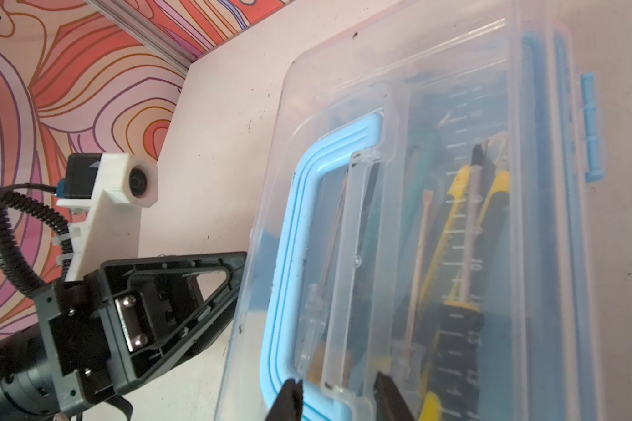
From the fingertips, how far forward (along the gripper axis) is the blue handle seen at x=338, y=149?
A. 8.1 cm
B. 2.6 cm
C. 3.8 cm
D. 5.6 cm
A
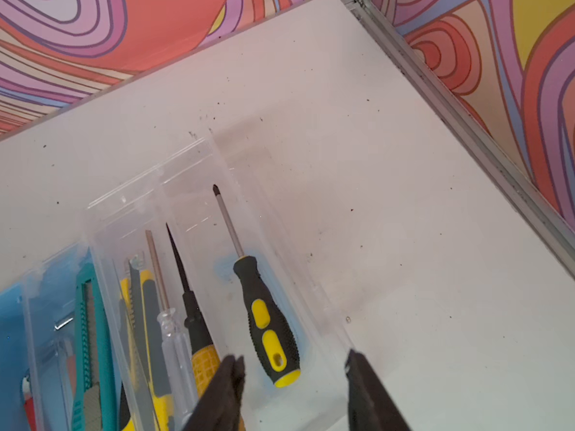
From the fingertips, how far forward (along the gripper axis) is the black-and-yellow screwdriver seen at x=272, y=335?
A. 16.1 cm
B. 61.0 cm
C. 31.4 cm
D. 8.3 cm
D
